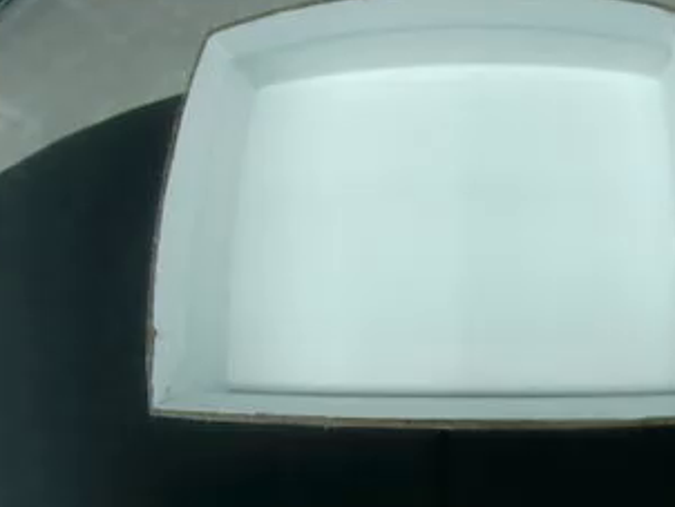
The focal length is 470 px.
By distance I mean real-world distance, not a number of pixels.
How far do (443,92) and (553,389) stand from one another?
0.858ft

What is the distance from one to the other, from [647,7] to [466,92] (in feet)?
0.55

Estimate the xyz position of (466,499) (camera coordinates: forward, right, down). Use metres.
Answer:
(0.307, 0.089, 0.182)

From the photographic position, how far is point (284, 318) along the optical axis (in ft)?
1.25

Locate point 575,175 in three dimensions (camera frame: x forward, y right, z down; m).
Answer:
(0.334, 0.180, -0.068)

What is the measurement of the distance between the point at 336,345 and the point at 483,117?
0.718 ft

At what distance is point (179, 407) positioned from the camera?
0.29 m

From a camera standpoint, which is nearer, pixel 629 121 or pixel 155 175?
pixel 629 121

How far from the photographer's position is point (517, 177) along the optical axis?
348 millimetres

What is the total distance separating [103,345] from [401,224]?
0.33 meters

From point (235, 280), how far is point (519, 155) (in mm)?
256

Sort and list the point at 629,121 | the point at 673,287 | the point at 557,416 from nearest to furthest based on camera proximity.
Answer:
the point at 557,416 → the point at 673,287 → the point at 629,121

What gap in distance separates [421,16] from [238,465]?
0.39 metres

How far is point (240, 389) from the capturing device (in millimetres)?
382

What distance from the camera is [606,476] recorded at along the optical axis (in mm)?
276

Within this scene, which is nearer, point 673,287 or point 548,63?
point 673,287

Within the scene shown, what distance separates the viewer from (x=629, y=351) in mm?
291

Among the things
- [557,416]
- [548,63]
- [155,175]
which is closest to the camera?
[557,416]

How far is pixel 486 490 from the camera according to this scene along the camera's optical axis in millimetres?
303

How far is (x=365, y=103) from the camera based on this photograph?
405 millimetres

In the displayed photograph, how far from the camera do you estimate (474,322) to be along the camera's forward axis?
1.093 feet

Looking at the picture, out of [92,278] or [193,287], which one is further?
[92,278]

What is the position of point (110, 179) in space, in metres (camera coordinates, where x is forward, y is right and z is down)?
(0.493, -0.263, -0.094)
